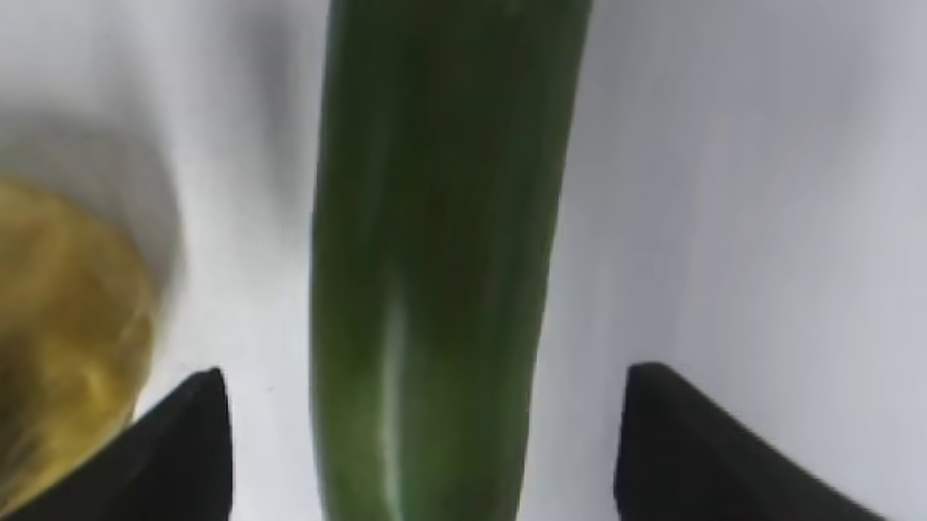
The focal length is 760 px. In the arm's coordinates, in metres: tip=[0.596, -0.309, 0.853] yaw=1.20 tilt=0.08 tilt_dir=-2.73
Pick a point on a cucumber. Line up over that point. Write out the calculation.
Cucumber: at (429, 303)
Going straight down, the gripper lands at: (427, 370)
Gap right in the picture ≈ 0.000 m
Gap up in the picture ≈ 0.013 m
Picture right, in the arm's axes = (cos(yaw), sin(yaw)) = (cos(1.20), sin(1.20)) = (0.362, 0.932)
Picture up, in the arm's axes = (-sin(yaw), cos(yaw)) = (-0.932, 0.362)
Move = gap right · picture right + gap up · picture up = 0.000 · (0.362, 0.932) + 0.013 · (-0.932, 0.362) = (-0.012, 0.005) m
New position = tip + move = (0.596, -0.309) + (-0.012, 0.005) = (0.584, -0.304) m
Length of the move = √((-0.012)² + 0.005²) = 0.013 m
Lined up before the move (within 0.02 m)? 0.013 < 0.02, so yes
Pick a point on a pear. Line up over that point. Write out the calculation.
Pear: at (21, 334)
Going straight down, the gripper lands at: (427, 370)
Gap right in the picture ≈ -0.065 m
Gap up in the picture ≈ 0.011 m
Picture right, in the arm's axes = (cos(yaw), sin(yaw)) = (cos(1.20), sin(1.20)) = (0.362, 0.932)
Picture up, in the arm's axes = (-sin(yaw), cos(yaw)) = (-0.932, 0.362)
Move = gap right · picture right + gap up · picture up = -0.065 · (0.362, 0.932) + 0.011 · (-0.932, 0.362) = (-0.034, -0.057) m
New position = tip + move = (0.596, -0.309) + (-0.034, -0.057) = (0.562, -0.366) m
Length of the move = √((-0.034)² + (-0.057)²) = 0.066 m
Lined up before the move (within 0.02 m)? 0.066 ≥ 0.02, so no
